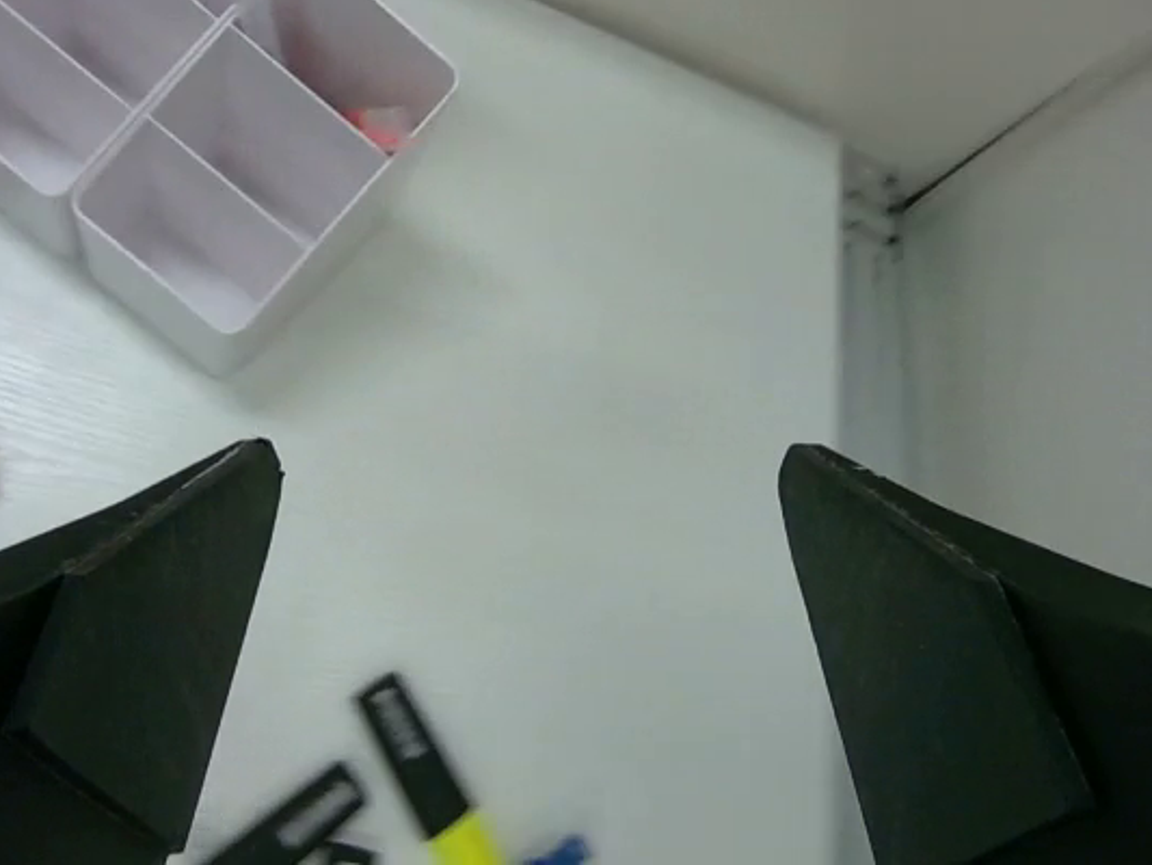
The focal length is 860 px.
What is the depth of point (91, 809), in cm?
8.9
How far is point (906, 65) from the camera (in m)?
0.59
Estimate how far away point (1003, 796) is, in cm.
7.8
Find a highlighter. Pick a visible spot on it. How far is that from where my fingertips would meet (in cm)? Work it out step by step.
Where the fingertips would meet: pixel (523, 461), depth: about 14.9 cm
Highlighter: pixel (448, 820), depth: about 38.5 cm
Ahead = object depth - fingertip depth = 38.5 - 14.9 = 23.6 cm
Right of the fingertips: about -3.4 cm
Down from the fingertips: about 19.7 cm
Straight-line distance = sqrt(ahead^2 + right^2 + down^2) = sqrt(23.6^2 + (-3.4)^2 + 19.7^2) = 30.9 cm
